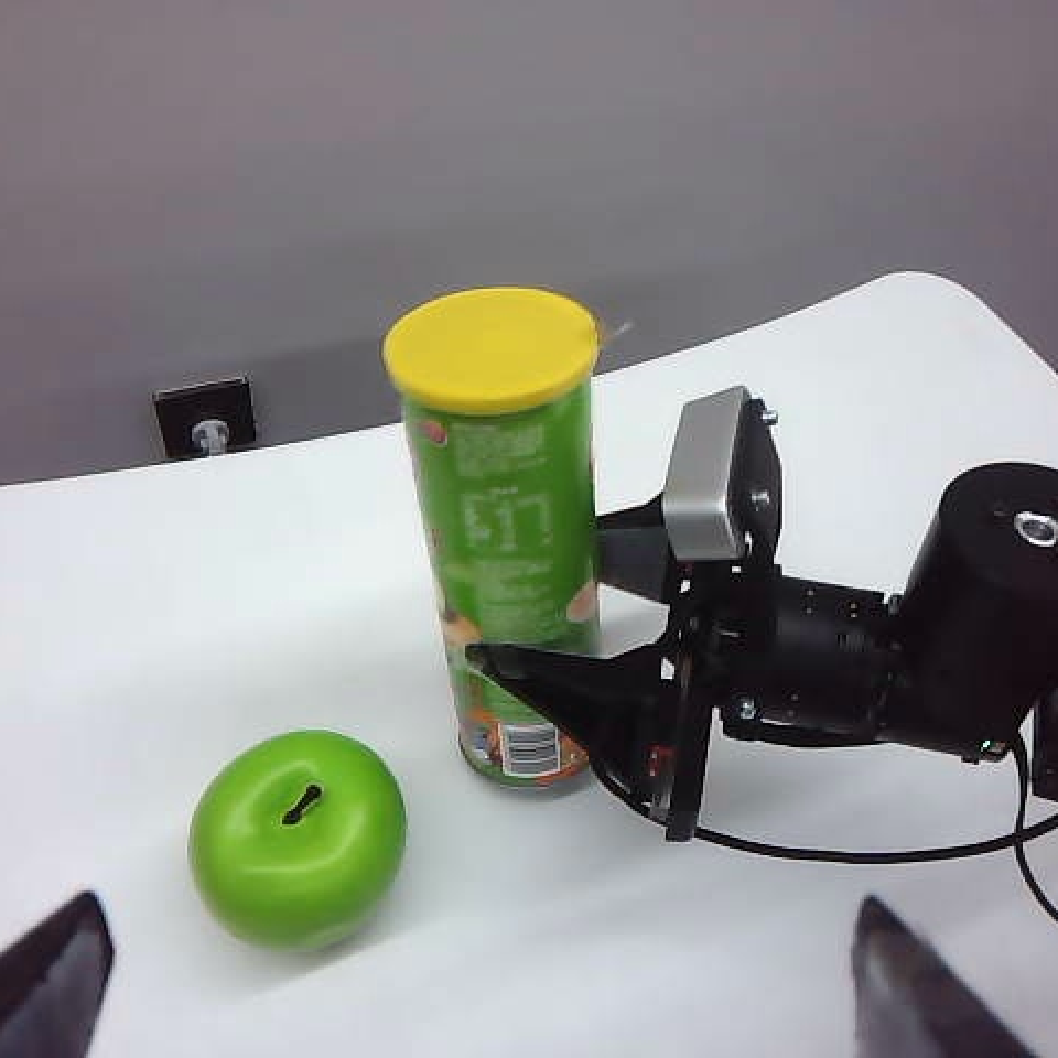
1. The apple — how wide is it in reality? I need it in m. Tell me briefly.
For the apple, the width is 0.077 m.
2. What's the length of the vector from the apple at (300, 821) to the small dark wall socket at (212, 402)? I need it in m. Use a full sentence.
A straight line from the apple at (300, 821) to the small dark wall socket at (212, 402) would be 0.713 m long.
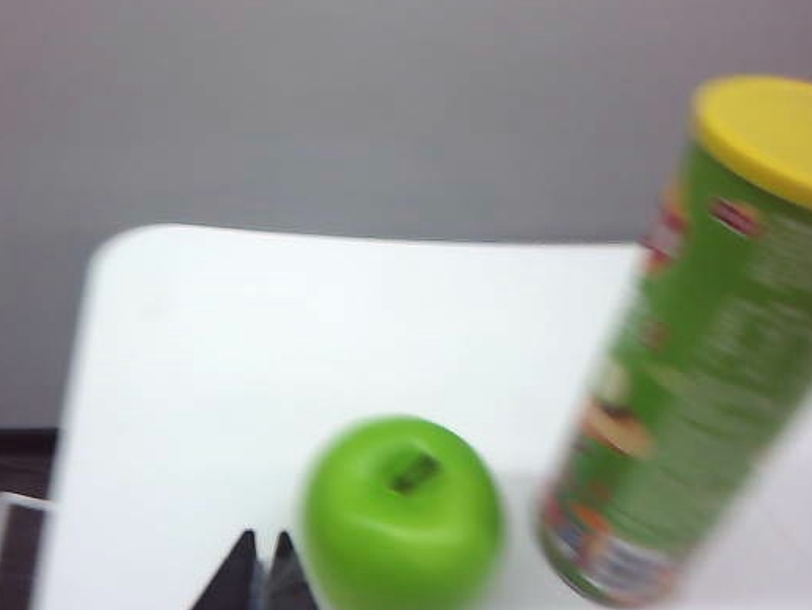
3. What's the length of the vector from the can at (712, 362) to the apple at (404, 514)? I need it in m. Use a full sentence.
A straight line from the can at (712, 362) to the apple at (404, 514) would be 0.114 m long.
